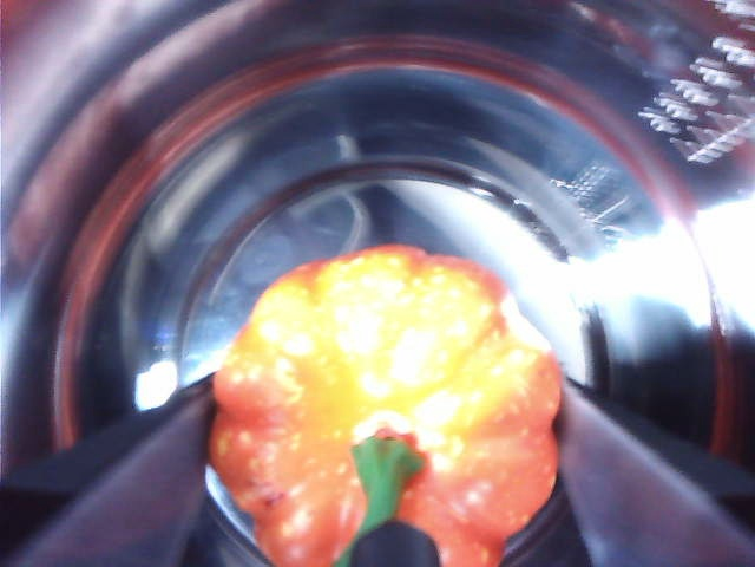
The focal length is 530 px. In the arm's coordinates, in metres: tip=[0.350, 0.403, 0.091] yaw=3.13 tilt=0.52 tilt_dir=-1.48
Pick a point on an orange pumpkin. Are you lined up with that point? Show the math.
Orange pumpkin: pixel (391, 343)
Going straight down, the gripper lands at: (386, 384)
Offset right in the image ≈ 0.002 m
Offset up in the image ≈ 0.009 m
Image right, in the arm's axes = (cos(yaw), sin(yaw)) = (cos(3.13), sin(3.13)) = (-1.000, 0.012)
Image up, in the arm's axes = (-sin(yaw), cos(yaw)) = (-0.012, -1.000)
Move = offset right × image right + offset up × image up = 0.002 × (-1.000, 0.012) + 0.009 × (-0.012, -1.000) = (-0.002, -0.009) m
Goal = tip + move = (0.350, 0.403) + (-0.002, -0.009) = (0.348, 0.394) m
Distance to move = √((-0.002)² + (-0.009)²) = 0.009 m
Lined up (within 0.02 m)? 0.009 < 0.02, so yes
